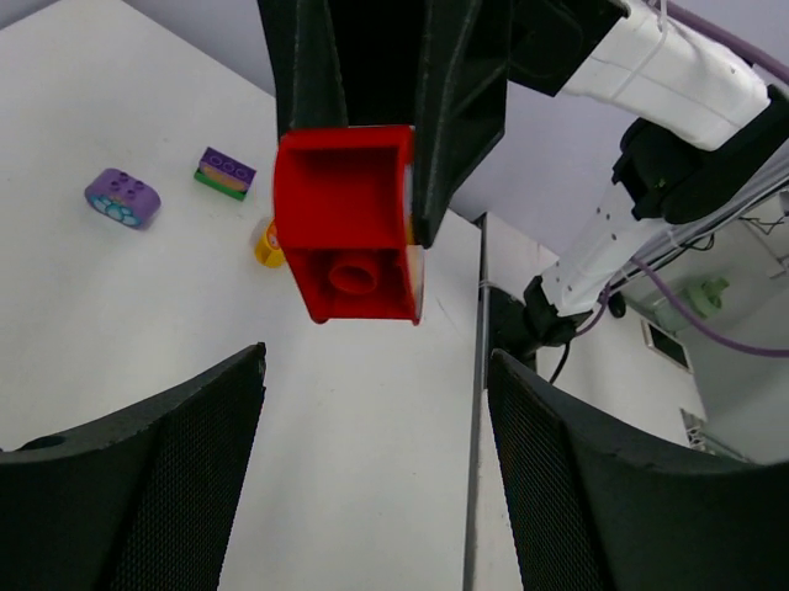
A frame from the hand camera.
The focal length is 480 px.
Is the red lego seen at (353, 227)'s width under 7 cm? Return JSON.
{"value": true}
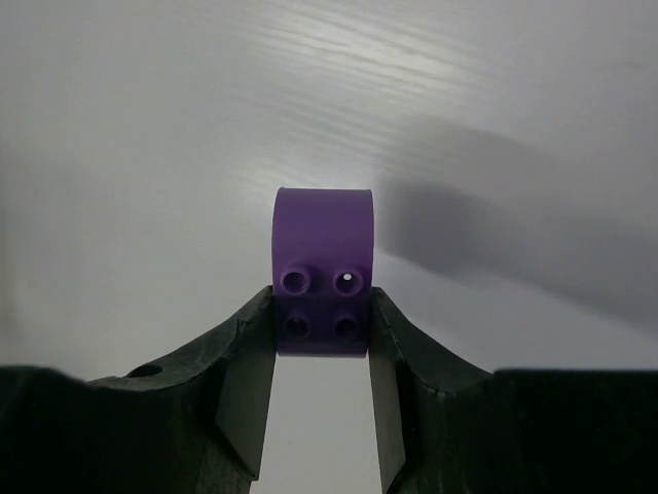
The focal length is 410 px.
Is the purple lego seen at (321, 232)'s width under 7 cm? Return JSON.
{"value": true}
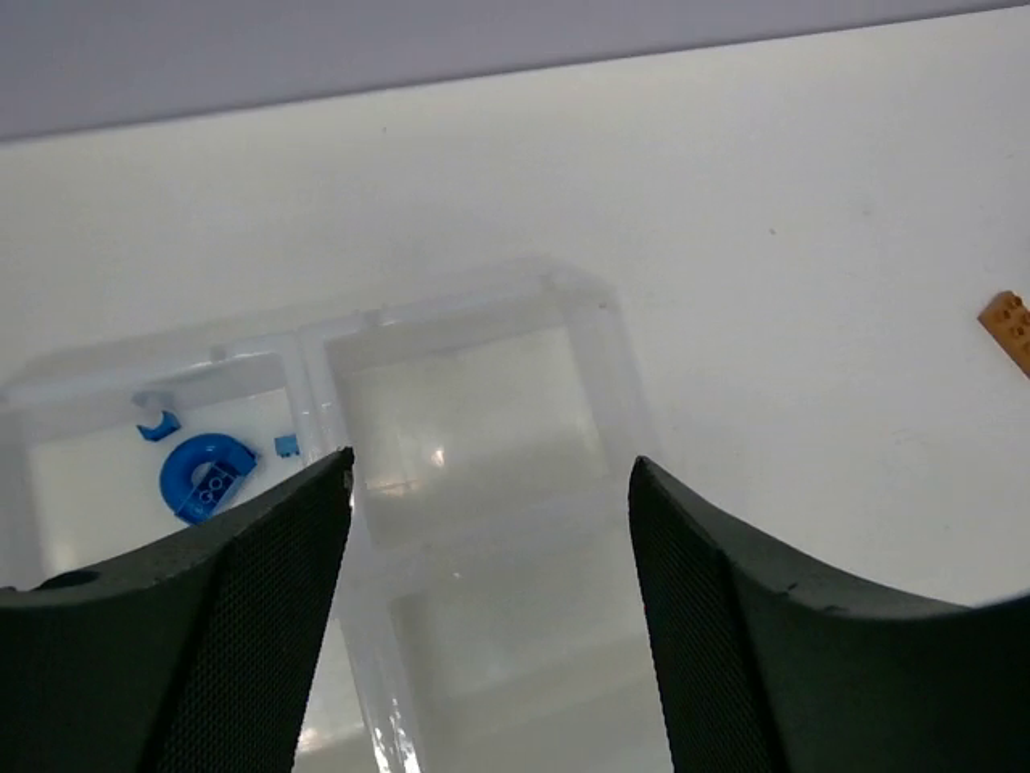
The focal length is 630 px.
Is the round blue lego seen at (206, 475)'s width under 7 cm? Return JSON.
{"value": true}
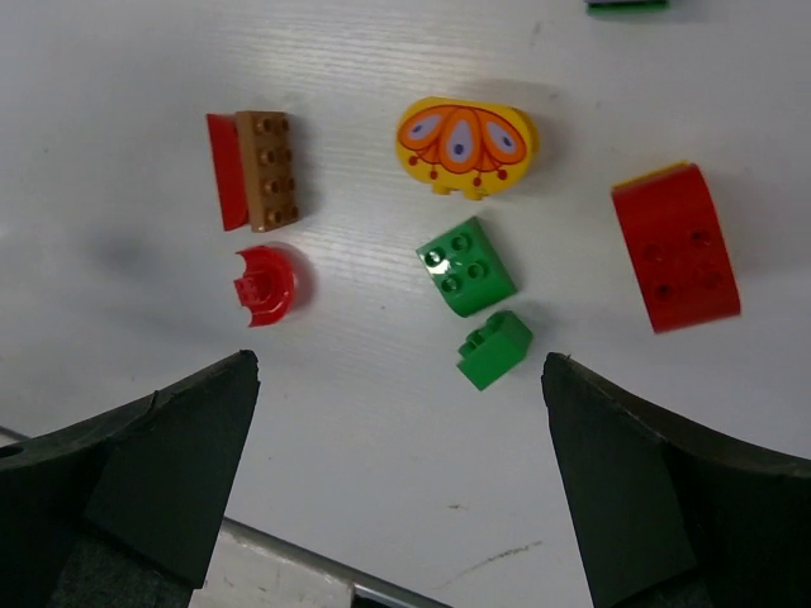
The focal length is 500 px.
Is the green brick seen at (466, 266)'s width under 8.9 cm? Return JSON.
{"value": true}
